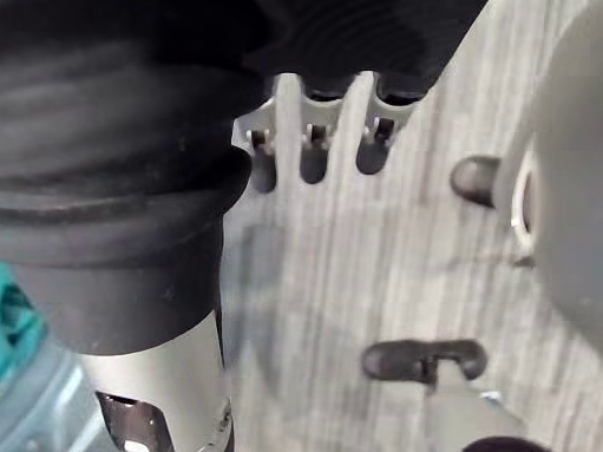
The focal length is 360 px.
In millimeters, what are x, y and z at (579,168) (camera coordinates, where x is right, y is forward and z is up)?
(149, 185, 31)

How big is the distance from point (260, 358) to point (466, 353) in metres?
0.396

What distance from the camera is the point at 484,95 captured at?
54.2 centimetres

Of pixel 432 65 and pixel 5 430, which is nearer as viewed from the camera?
pixel 432 65

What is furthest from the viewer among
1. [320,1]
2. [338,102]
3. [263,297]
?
[263,297]

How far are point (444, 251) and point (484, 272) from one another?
6.8cm

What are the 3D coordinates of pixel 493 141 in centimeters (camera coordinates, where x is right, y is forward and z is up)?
(29.8, 54.2, 13.1)

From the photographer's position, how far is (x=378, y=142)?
0.517 feet

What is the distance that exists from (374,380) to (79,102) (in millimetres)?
693

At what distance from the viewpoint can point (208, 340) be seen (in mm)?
69

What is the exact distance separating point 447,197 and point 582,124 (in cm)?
40.4

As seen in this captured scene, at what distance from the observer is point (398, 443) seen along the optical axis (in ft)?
2.107

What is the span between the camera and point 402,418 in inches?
24.98

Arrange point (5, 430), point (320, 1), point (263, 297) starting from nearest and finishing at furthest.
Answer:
point (320, 1), point (5, 430), point (263, 297)

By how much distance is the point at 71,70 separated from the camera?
0.134ft

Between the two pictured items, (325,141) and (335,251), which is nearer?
(325,141)

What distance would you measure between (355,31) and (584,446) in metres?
0.753

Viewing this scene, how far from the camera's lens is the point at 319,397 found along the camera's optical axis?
69.7 cm

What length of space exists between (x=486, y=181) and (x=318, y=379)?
1.547 ft

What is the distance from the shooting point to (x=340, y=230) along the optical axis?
650mm

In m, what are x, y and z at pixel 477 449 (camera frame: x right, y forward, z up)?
(0.166, 0.334, -0.211)

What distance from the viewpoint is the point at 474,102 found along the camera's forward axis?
547mm
